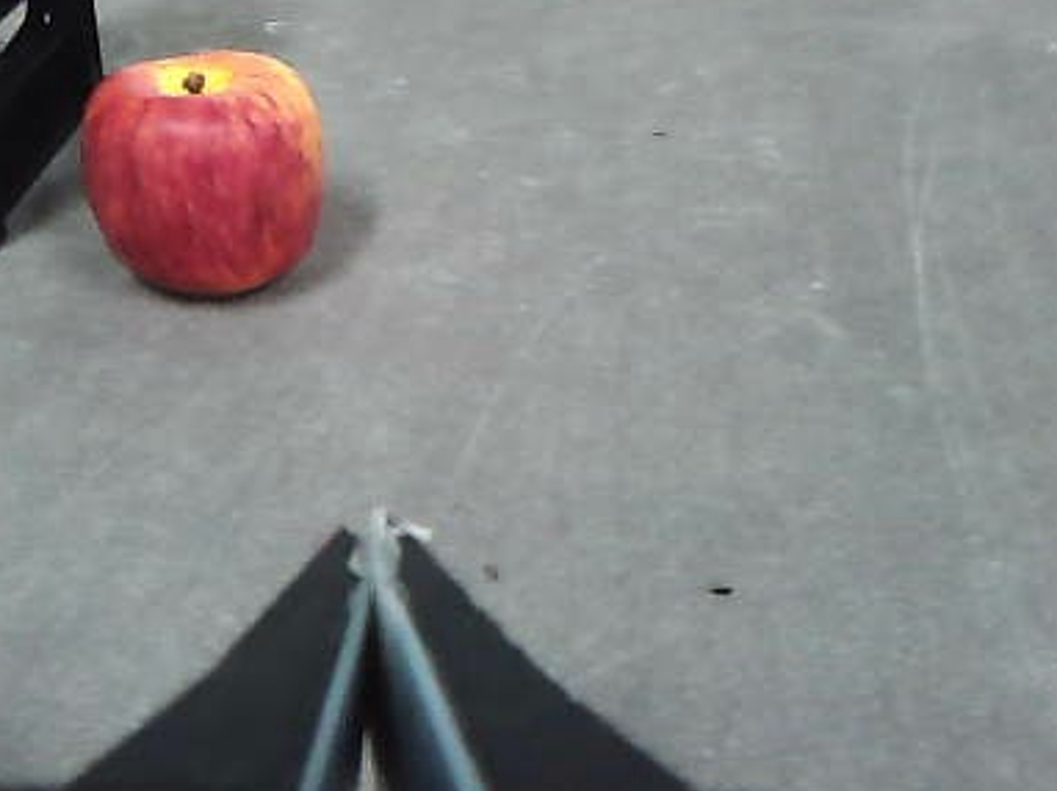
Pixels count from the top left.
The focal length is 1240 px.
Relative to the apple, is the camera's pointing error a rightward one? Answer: Yes
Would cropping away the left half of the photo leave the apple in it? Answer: No
